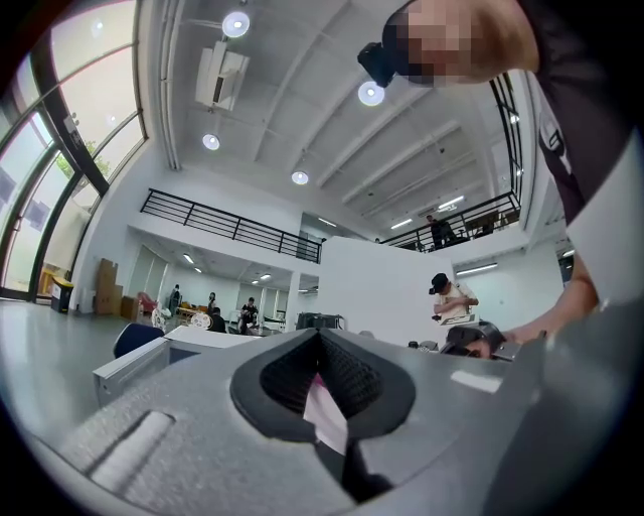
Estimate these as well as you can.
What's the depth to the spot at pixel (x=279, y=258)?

4.66 meters

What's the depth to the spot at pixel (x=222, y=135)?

3.64 meters

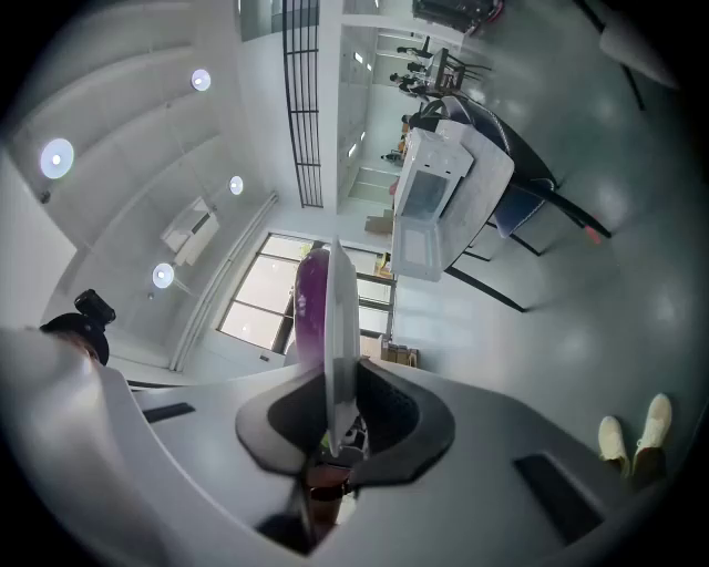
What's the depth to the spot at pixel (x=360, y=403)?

0.10 meters

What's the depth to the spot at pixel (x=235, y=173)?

4.22 meters

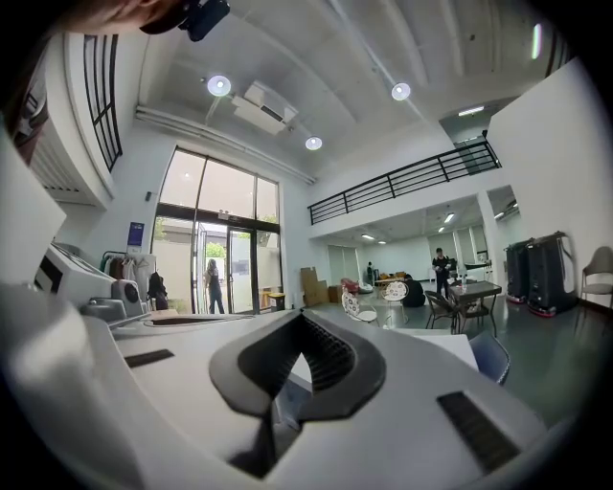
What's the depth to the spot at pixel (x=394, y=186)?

3.51 meters

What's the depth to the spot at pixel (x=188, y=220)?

2.85 meters

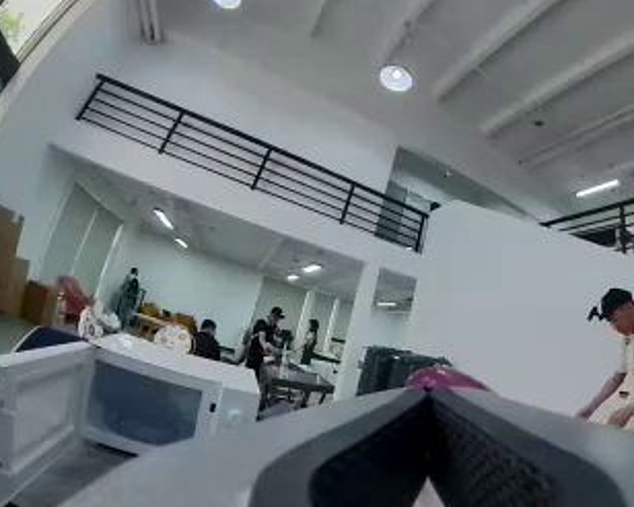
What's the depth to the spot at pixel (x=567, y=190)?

5.87 meters

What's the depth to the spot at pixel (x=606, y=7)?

2.33 meters

